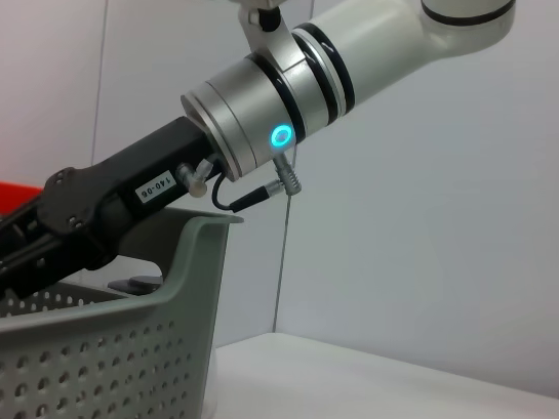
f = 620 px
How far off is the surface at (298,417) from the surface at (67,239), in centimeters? 33 cm
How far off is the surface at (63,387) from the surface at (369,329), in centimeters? 65 cm
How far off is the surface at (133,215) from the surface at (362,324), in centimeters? 55 cm
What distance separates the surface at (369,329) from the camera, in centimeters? 86 cm
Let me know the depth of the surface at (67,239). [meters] 0.35 m
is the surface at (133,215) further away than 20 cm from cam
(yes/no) yes
